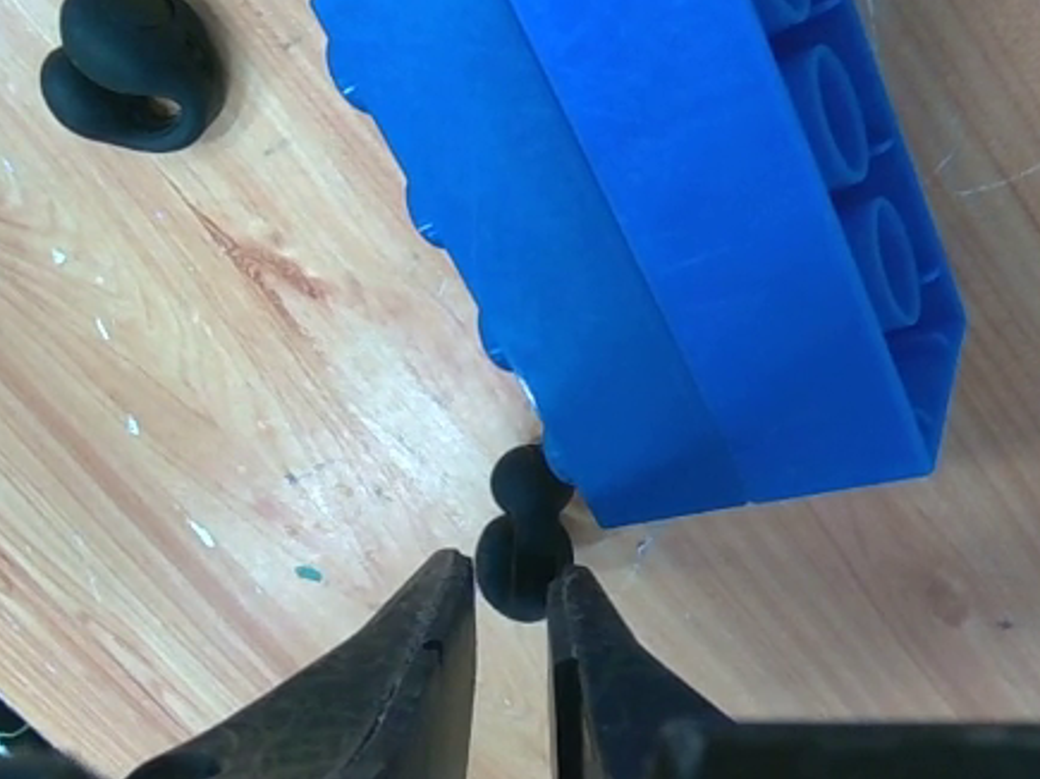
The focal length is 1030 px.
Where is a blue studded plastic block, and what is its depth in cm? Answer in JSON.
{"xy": [606, 63], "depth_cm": 8.7}
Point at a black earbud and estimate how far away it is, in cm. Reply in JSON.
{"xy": [132, 75], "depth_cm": 13.3}
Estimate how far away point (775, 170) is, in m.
0.087
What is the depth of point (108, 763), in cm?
29.1
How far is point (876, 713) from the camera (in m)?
0.163
